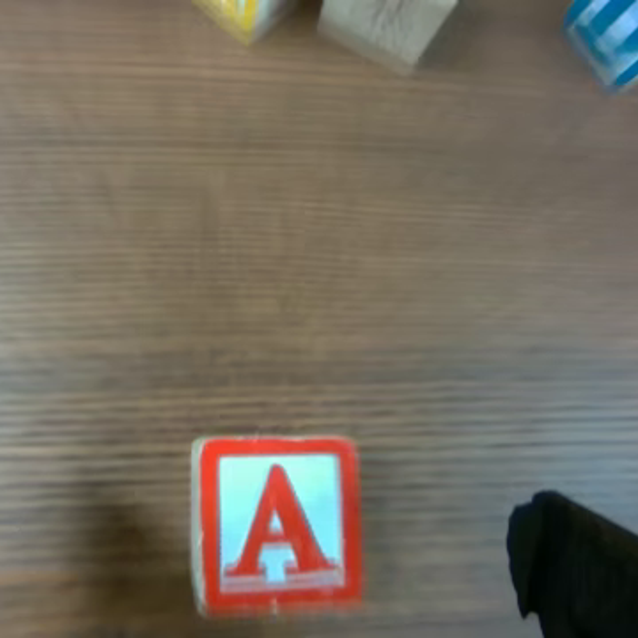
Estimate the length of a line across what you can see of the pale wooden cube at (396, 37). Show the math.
Physical span: about 3.0 cm
Edge pixels: (326, 37), (435, 37)
Apparent span = 435 - 326 = 109 px
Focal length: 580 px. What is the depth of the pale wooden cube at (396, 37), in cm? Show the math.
Depth = focal length * physical span / apparent span = 580 * 3.0 / 109 = 16.0 cm
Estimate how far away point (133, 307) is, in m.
0.139
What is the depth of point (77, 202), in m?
0.143
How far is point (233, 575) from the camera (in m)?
0.100
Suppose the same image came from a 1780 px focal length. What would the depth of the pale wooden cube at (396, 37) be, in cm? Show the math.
Depth = focal length * physical span / apparent span = 1780 * 3.0 / 109 = 49.0 cm
